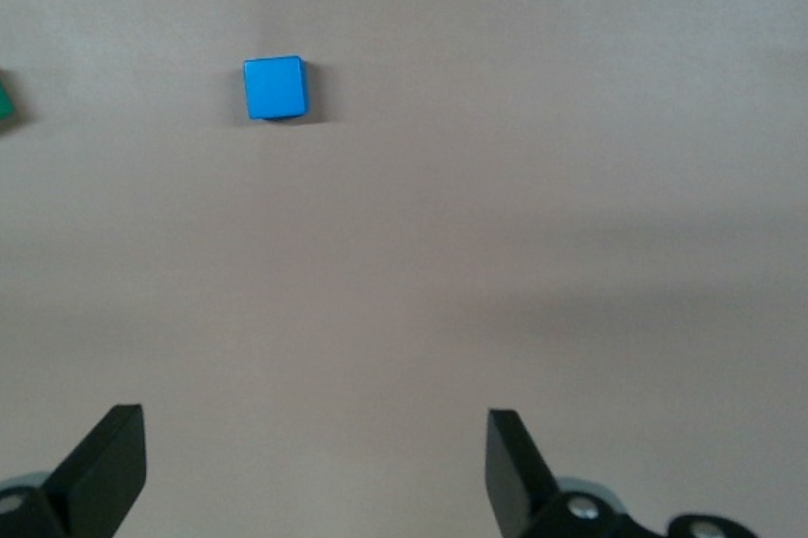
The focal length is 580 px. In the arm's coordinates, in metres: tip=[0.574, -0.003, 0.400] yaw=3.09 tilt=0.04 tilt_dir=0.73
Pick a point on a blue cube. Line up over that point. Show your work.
Blue cube: at (274, 80)
Spot straight below the gripper: (358, 211)
Offset right in the image: about -0.067 m
Offset up in the image: about 0.121 m
Image right, in the arm's axes = (cos(yaw), sin(yaw)) = (cos(3.09), sin(3.09)) = (-0.999, 0.052)
Image up, in the arm's axes = (-sin(yaw), cos(yaw)) = (-0.052, -0.999)
Move = offset right * image right + offset up * image up = -0.067 * (-0.999, 0.052) + 0.121 * (-0.052, -0.999) = (0.061, -0.124) m
Goal = tip + move = (0.574, -0.003) + (0.061, -0.124) = (0.635, -0.127) m
Length of the move = sqrt(0.061^2 + (-0.124)^2) = 0.138 m
Lined up before moving (within 0.02 m)? 0.138 >= 0.02, so no
